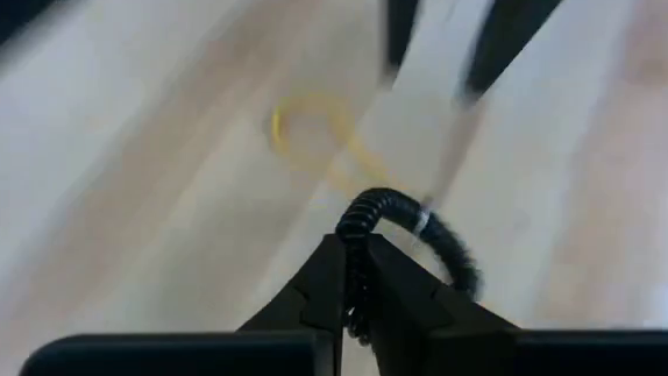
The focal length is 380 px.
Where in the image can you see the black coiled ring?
(359, 234)

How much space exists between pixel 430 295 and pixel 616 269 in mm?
114

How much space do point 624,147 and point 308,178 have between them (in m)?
0.134

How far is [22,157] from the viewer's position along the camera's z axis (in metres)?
0.136

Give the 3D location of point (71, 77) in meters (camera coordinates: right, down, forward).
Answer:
(-0.106, -0.044, 0.150)

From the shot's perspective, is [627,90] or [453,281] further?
[627,90]

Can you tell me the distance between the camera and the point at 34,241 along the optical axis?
126mm

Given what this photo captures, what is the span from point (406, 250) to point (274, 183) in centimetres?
5.4

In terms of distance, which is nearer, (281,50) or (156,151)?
(156,151)

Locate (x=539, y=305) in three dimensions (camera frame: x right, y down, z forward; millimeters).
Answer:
(73, 42, 135)

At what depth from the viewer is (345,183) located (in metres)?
0.145

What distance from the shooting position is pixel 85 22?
160 millimetres

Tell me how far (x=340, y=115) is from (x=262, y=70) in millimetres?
38

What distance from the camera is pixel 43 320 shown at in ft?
0.387

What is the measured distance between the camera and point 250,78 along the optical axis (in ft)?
0.516

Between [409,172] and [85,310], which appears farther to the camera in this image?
[409,172]

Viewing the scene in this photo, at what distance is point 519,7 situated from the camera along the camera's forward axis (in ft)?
0.367

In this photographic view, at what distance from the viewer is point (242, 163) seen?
144 millimetres
